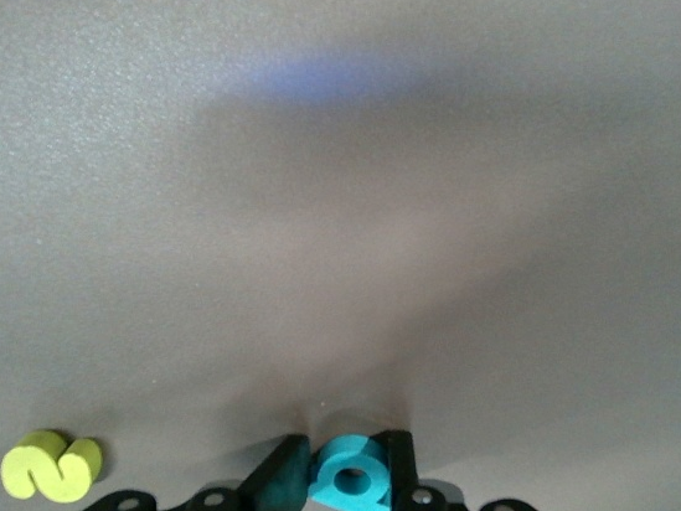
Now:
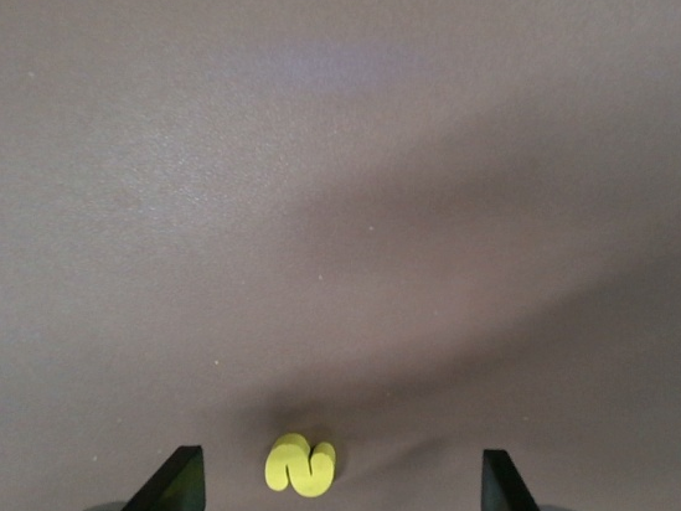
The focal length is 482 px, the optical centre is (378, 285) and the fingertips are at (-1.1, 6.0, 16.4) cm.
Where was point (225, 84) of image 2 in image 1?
out of view
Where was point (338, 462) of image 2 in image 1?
[104, 459]
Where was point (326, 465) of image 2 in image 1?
[80, 468]
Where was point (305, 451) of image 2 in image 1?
[52, 453]
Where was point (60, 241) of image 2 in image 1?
out of view
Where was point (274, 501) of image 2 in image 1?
[21, 510]
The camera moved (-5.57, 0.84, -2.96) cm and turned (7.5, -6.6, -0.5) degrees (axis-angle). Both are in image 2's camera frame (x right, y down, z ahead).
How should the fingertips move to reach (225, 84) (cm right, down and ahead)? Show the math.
Same point in image 1: out of view, so can't triangulate
Estimated depth: about 15.3 cm
Right of the camera = (x - centre x) * depth / focal length = (225 - 378) * 15.3 / 482 = -4.9 cm
Down from the camera = (y - centre y) * depth / focal length = (84 - 285) * 15.3 / 482 = -6.4 cm
From the fingertips = (right, down, depth) - fingertips = (-4.9, -6.4, 15.3) - (-1.1, 6.0, 16.4) = (-3.8, -12.4, -1.1) cm
Would closing now pinch that exact spot? no
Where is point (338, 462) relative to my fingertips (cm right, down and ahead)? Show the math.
Same point in image 1: (104, 459)
Lens distortion: small
Without the rotation = (104, 459) rotated by (-7.5, 6.6, 0.5) degrees = (159, 519)
Disparity in x = 159 - 338 = -179 px
Pixels from centre = 159 - 378 = -219 px
Depth = (focal length * move right - pixels from centre * move ahead) / disparity = (482 * (-5.57) - (-219) * (-2.96)) / (-179) = (-2684.74 - 648.24) / (-179) = -3332.98 / (-179) = 18.6 cm
Right of the camera = (x - centre x) * depth / focal length = (338 - 378) * 18.6 / 482 = -1.5 cm
Down from the camera = (y - centre y) * depth / focal length = (462 - 285) * 18.6 / 482 = 6.8 cm
From the fingertips = (right, down, depth) - fingertips = (-1.5, 6.8, 18.6) - (-1.1, 6.0, 16.4) = (-0.4, 0.8, 2.2) cm
Would closing now pinch that exact spot? no
